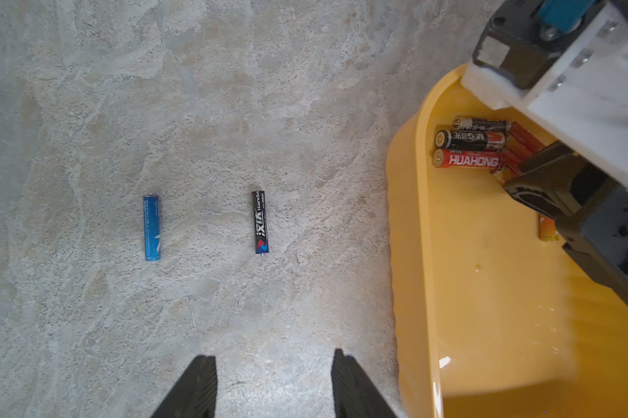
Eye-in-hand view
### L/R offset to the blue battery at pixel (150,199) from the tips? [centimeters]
Roughly 8.7 cm to the left for the blue battery at pixel (150,199).

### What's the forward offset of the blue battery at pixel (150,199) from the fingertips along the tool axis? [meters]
Something like 0.117 m.

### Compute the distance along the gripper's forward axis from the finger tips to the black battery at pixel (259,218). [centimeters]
It's 11.7 cm.

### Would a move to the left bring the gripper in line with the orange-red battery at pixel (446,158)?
no

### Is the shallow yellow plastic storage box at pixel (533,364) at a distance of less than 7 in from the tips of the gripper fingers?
no

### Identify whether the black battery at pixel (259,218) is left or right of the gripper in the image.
Easy: left.

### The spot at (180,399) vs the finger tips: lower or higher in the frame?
In the frame, the spot at (180,399) appears lower than the finger tips.

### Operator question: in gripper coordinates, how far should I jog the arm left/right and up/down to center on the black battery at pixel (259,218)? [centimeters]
The sideways and vertical offset from the gripper's axis to the black battery at pixel (259,218) is 1.3 cm to the left and 2.1 cm down.

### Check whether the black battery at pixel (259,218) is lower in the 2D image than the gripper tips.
No.

